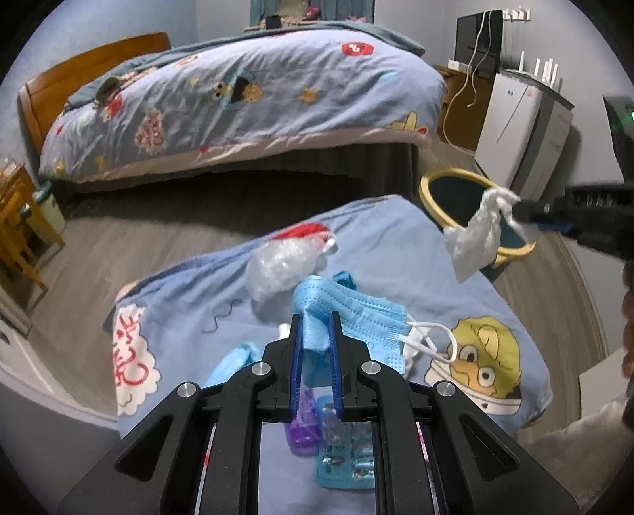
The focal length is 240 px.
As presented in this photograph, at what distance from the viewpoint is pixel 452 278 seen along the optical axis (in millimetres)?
302

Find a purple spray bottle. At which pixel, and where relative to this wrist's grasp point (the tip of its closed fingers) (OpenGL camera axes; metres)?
[303,424], offset (-0.011, -0.107, -0.047)

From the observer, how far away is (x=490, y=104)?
0.76 meters

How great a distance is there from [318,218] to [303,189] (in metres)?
0.50

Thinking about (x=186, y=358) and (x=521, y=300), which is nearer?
(x=186, y=358)

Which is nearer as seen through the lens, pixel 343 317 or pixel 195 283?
pixel 343 317

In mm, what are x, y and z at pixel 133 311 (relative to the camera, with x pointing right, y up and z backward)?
(-249, -68, -257)

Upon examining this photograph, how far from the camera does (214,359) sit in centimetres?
23.5

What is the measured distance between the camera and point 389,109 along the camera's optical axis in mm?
383

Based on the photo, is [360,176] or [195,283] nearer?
[195,283]

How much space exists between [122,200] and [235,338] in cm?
107.4

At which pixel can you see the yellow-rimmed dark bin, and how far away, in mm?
(448, 190), 477 mm

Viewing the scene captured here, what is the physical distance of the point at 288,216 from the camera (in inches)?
29.05

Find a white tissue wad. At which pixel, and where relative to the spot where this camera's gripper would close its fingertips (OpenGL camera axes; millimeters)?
(476,234), offset (129, 57, -36)

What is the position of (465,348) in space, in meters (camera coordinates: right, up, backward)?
(0.177, -0.103, -0.239)

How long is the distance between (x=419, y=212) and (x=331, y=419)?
1.113 feet

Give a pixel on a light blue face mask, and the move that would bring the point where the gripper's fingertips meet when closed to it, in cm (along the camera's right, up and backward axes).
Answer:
[349, 313], offset (1.7, 0.7, 0.4)

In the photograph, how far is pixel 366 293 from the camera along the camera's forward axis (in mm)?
290

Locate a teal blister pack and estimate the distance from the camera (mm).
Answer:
(349, 456), 162 mm

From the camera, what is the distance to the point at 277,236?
1.096 feet

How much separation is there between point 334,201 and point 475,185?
451 mm

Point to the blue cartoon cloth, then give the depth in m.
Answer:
(190, 293), 0.279 m

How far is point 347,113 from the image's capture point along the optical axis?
43.0cm
